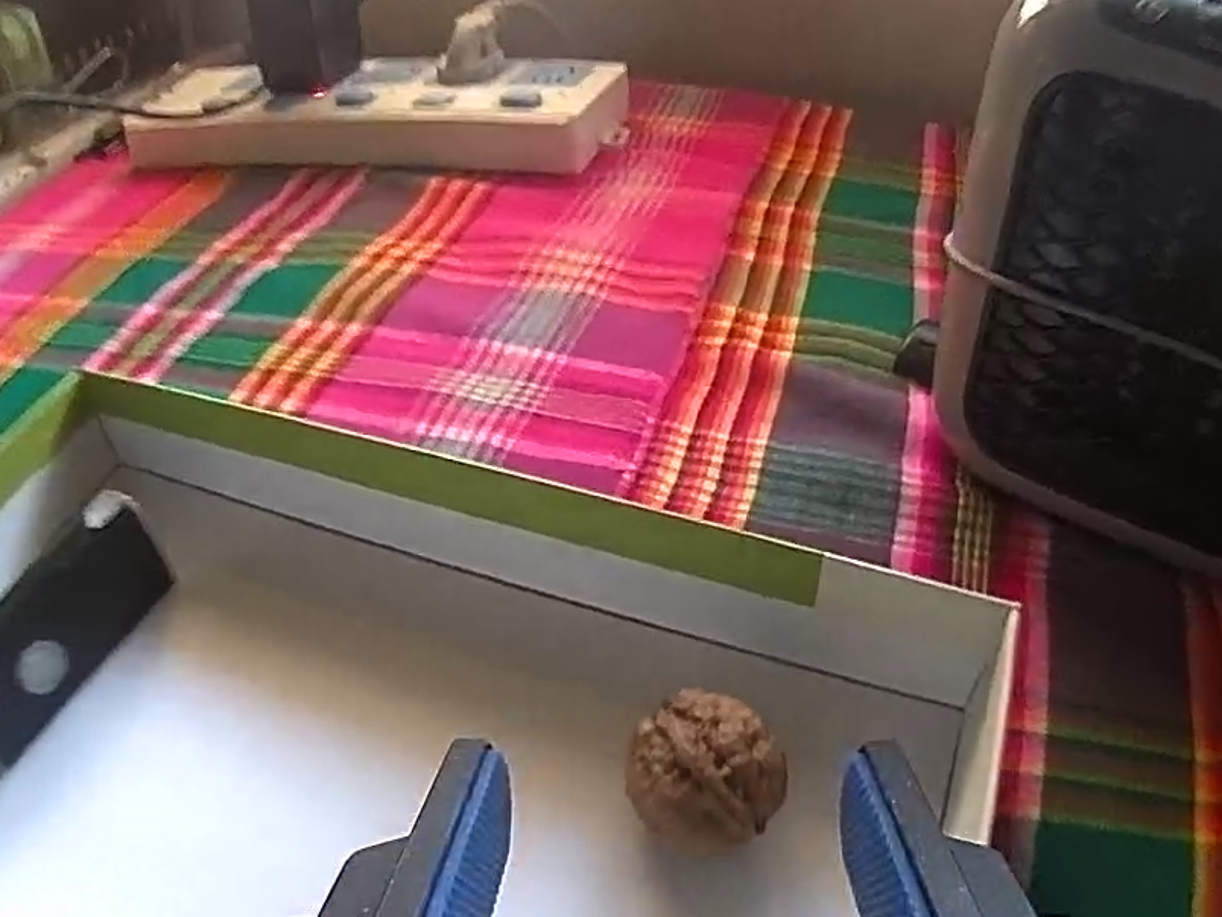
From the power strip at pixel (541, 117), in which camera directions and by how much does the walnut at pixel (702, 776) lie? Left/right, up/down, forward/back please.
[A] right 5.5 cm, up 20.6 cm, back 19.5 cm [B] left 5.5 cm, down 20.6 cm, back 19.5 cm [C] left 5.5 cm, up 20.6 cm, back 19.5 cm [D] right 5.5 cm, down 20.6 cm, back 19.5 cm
[D]
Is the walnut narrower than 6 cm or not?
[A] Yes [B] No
[A]
